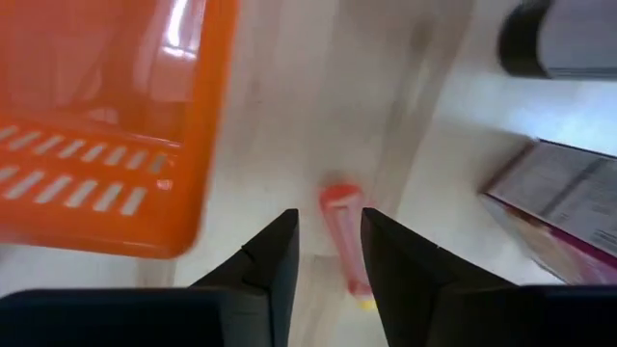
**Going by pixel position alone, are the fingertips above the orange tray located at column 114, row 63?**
no

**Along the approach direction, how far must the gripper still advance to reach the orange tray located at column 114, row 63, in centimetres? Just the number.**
2.6

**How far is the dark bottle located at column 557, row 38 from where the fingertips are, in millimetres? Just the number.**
106

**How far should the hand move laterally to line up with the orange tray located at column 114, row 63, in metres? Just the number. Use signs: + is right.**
-0.082

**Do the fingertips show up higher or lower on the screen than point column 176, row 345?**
higher

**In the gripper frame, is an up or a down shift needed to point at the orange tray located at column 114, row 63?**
up

